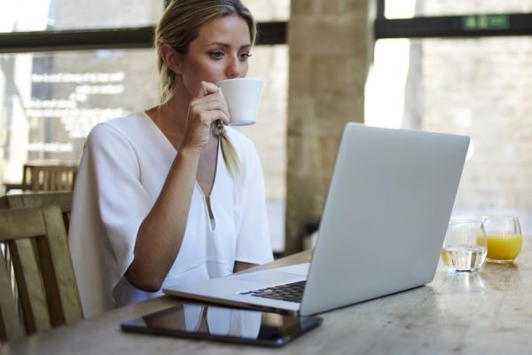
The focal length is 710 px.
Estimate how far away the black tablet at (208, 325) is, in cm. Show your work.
Endpoints: (120, 327), (322, 319)
True span ≈ 23.7 cm
Apparent span = sqrt((322 - 120)^2 + (327 - 319)^2) = 202 px
Distance = focal length * true span / apparent span = 710 * 23.7 / 202 = 83.3 cm
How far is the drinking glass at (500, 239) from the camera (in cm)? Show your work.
Endpoints: (502, 215), (502, 263)
True span ≈ 9.9 cm
Apparent span = 263 - 215 = 48 px
Distance = focal length * true span / apparent span = 710 * 9.9 / 48 = 146.4 cm
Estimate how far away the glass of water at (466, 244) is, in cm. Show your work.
Endpoints: (463, 218), (463, 271)
True span ≈ 10.0 cm
Apparent span = 271 - 218 = 53 px
Distance = focal length * true span / apparent span = 710 * 10.0 / 53 = 134.0 cm
